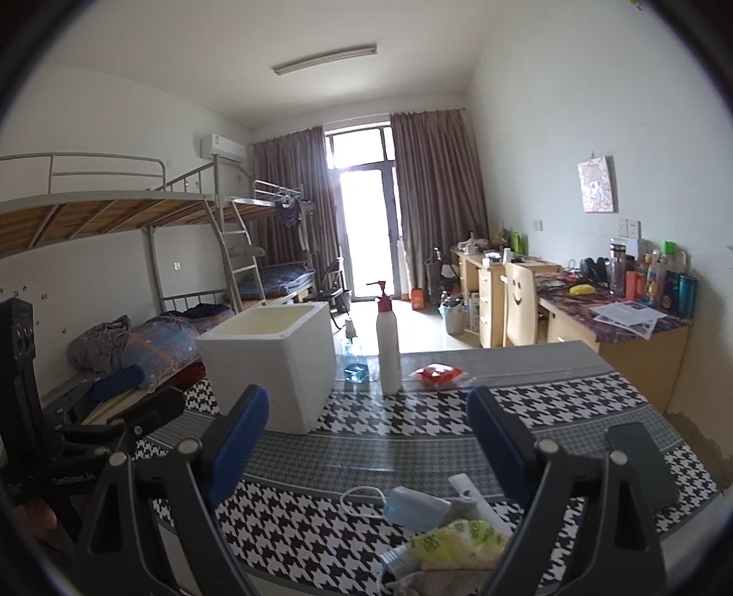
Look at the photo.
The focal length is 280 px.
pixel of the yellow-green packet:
(458, 540)
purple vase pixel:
Can't see any purple vase
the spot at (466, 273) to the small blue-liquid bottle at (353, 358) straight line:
229.3 centimetres
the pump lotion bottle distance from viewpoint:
44.2 centimetres
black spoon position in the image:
Not in this picture
